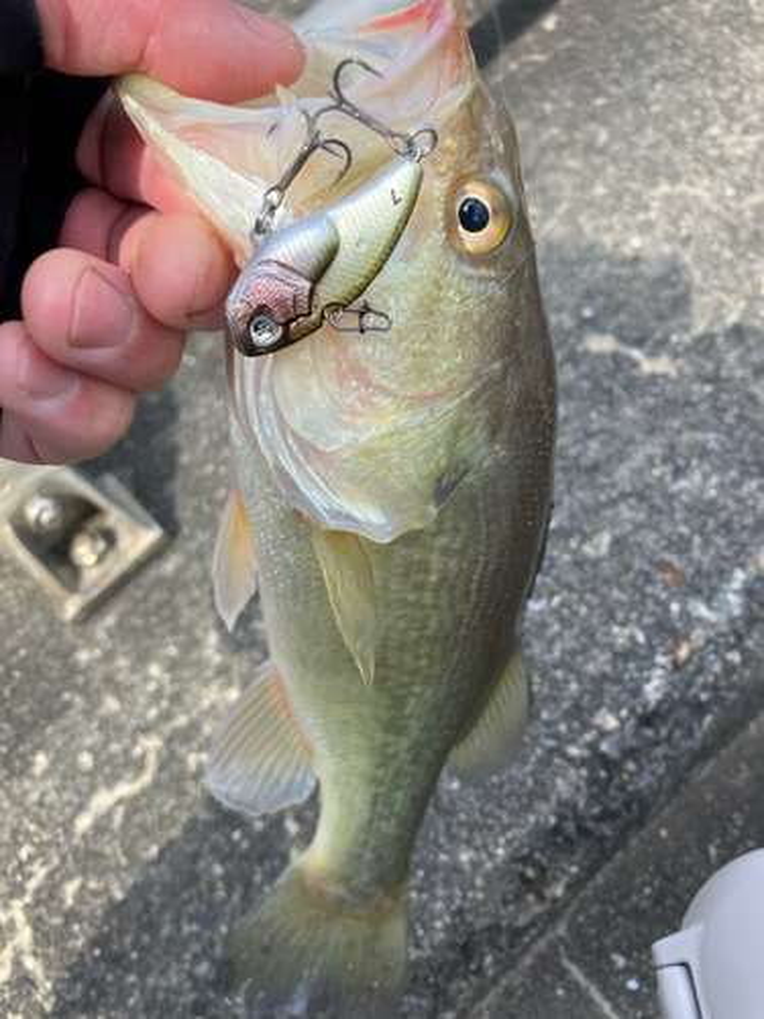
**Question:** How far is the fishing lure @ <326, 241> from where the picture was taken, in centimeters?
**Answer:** 18.1 cm

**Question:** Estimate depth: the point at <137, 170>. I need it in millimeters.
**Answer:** 268 mm

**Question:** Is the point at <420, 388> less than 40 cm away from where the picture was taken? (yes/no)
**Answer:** Yes

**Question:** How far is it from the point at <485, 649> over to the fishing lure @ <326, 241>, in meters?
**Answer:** 0.130 m

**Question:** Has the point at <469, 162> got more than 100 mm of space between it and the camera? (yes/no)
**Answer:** Yes

